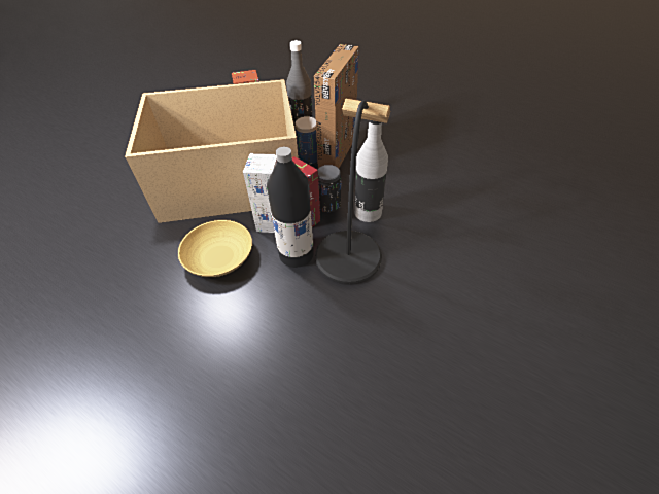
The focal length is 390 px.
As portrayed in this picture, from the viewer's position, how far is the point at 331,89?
3.251 feet

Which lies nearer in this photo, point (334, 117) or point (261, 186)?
point (261, 186)

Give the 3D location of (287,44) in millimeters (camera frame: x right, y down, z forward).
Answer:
(-195, -947, 1823)

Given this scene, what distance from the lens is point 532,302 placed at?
887 millimetres

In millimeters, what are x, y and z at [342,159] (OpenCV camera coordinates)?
(41, -277, 1226)

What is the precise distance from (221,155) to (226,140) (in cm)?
32.5

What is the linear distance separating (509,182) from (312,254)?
0.641m

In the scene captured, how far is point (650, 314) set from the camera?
0.861 m

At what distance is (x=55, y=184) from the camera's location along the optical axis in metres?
1.185

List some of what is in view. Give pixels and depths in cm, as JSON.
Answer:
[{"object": "jar", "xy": [306, 140], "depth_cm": 115.5}, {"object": "box", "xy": [257, 189], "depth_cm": 92.8}, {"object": "bottle", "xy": [290, 210], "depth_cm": 81.6}]

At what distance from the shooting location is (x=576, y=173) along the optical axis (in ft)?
3.874

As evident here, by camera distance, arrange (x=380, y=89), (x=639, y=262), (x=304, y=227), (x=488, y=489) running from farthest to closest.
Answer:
(x=380, y=89)
(x=639, y=262)
(x=304, y=227)
(x=488, y=489)

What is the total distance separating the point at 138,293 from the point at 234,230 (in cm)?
27.2

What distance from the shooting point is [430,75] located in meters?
1.603

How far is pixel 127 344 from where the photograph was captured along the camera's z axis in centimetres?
83.4

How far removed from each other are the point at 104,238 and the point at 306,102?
27.61 inches

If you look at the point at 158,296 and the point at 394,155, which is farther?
the point at 394,155

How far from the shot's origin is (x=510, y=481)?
0.658m
